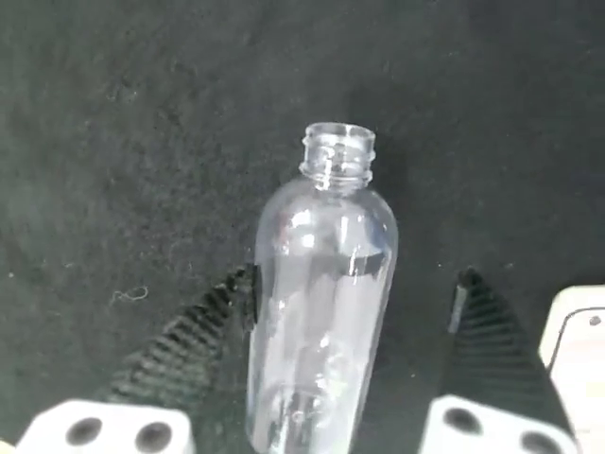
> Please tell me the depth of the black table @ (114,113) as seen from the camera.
The camera is 132 millimeters from the black table @ (114,113).
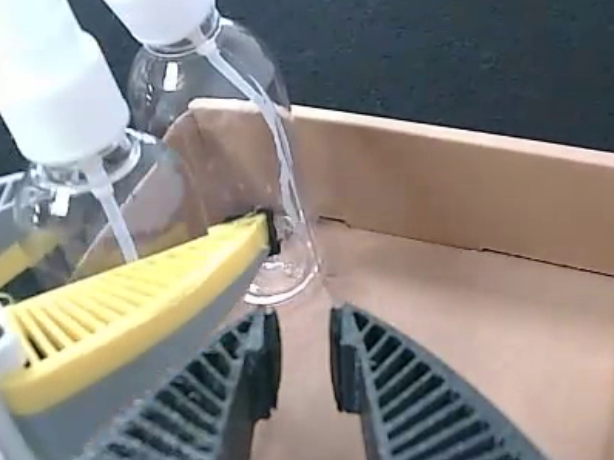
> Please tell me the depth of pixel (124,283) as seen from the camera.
The camera is 145 millimeters from pixel (124,283).
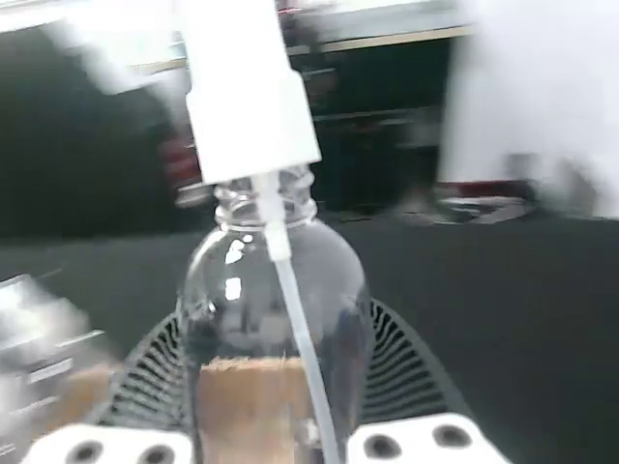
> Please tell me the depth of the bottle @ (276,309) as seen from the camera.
The camera is 94 millimeters from the bottle @ (276,309).
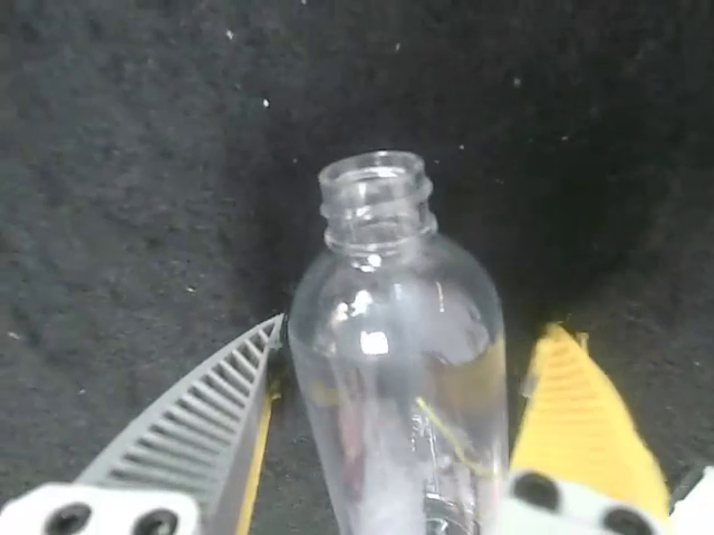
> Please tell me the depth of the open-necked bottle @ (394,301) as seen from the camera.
The camera is 96 millimeters from the open-necked bottle @ (394,301).
